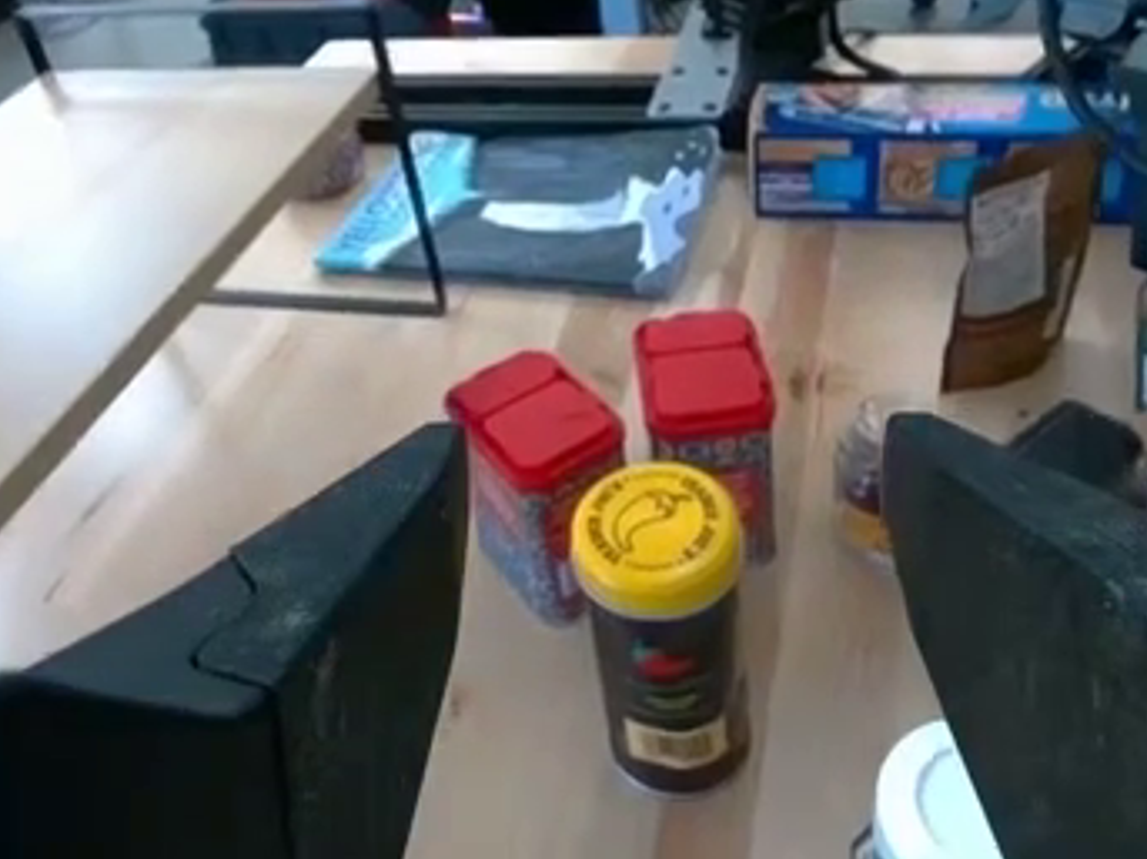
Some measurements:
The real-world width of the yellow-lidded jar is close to 4.1 cm.
